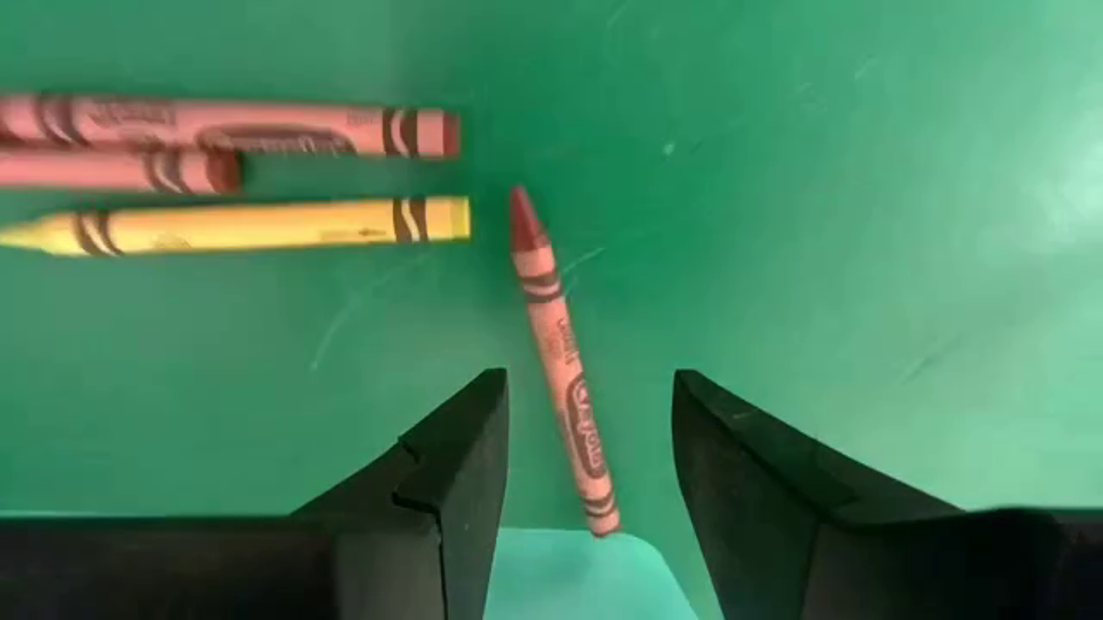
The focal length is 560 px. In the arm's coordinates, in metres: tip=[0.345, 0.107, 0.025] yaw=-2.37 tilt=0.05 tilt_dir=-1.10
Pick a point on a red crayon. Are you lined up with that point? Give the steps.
Red crayon: pixel (560, 364)
Where the gripper would land: (591, 352)
Offset right in the image: about -0.007 m
Offset up in the image: about 0.000 m
Image right, in the arm's axes = (cos(yaw), sin(yaw)) = (cos(-2.37), sin(-2.37)) = (-0.717, -0.697)
Image up, in the arm's axes = (-sin(yaw), cos(yaw)) = (0.697, -0.717)
Move = offset right * image right + offset up * image up = -0.007 * (-0.717, -0.697) + 0.000 * (0.697, -0.717) = (0.005, 0.005) m
New position = tip + move = (0.345, 0.107) + (0.005, 0.005) = (0.350, 0.112) m
Length of the move = sqrt(0.005^2 + 0.005^2) = 0.007 m
Lined up (within 0.02 m)? 0.007 < 0.02, so yes
